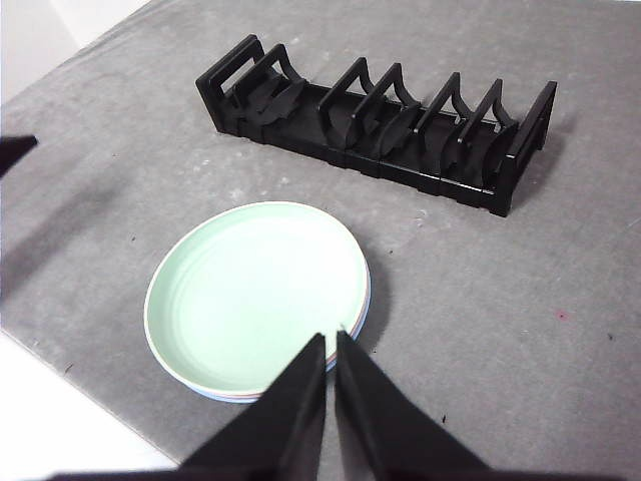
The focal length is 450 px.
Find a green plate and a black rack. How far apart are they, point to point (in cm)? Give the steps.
Green plate: pixel (270, 275), depth ≈ 44.7 cm
Black rack: pixel (462, 155), depth ≈ 43.5 cm
Gap across the image ≈ 21.9 cm
Depth gap = 44.7 - 43.5 = 1.2 cm
Straight-line distance = sqrt(gap across the image^2 + depth gap^2) = sqrt(21.9^2 + 1.2^2) = 21.9 cm
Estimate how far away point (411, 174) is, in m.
0.489
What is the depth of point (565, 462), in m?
0.312
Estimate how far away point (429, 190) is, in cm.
48.5
